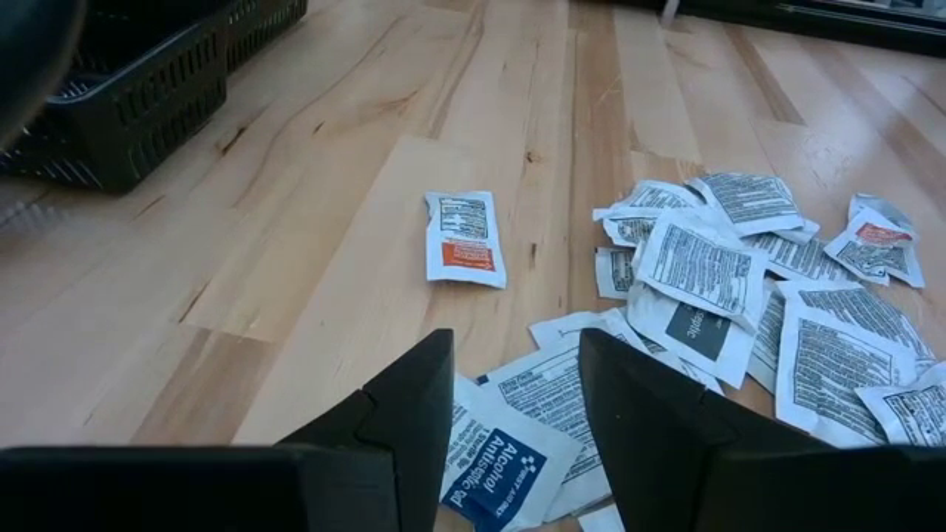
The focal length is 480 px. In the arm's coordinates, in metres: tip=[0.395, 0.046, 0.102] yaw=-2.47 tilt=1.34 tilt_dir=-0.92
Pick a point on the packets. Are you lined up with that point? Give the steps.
Packets: pixel (739, 296)
Going straight down, the gripper lands at: (503, 476)
Gap right in the image ≈ 0.095 m
Gap up in the image ≈ 0.070 m
Image right, in the arm's axes = (cos(yaw), sin(yaw)) = (cos(-2.47), sin(-2.47)) = (-0.783, -0.622)
Image up, in the arm's axes = (-sin(yaw), cos(yaw)) = (0.622, -0.783)
Move = gap right * image right + gap up * image up = 0.095 * (-0.783, -0.622) + 0.070 * (0.622, -0.783) = (-0.031, -0.114) m
New position = tip + move = (0.395, 0.046) + (-0.031, -0.114) = (0.364, -0.068) m
Distance to move = sqrt((-0.031)^2 + (-0.114)^2) = 0.118 m
Lined up (within 0.02 m)? 0.118 >= 0.02, so no
